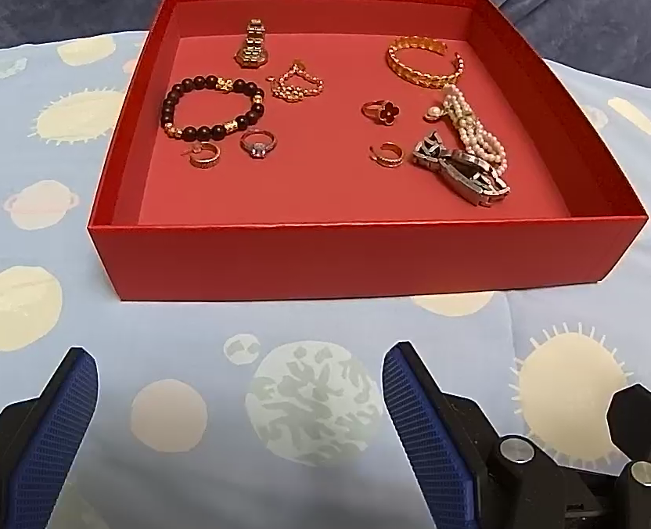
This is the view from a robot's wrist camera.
1. What distance separates pixel [315, 283] from the camera (millimetres)?
Its depth is about 196mm.
2. How far back from the lens is pixel [312, 77] (millimetres)?
309mm from the camera.
3. depth of the red tray @ [357, 253]
Give it in millimetres.
Roughly 182mm from the viewpoint.
4. Do you think pixel [325, 490] or pixel [345, 201] is closer to the camera?
It looks like pixel [325, 490] is nearer.
